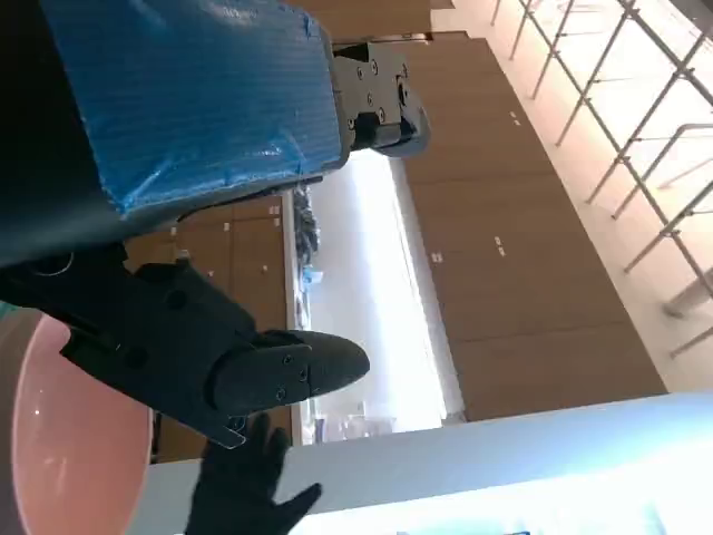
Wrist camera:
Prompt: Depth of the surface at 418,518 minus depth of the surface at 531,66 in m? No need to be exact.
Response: I'd say -2.3 meters.

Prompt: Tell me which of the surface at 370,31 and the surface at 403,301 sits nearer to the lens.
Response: The surface at 403,301, I think.

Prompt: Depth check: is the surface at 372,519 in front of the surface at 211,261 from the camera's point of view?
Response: yes

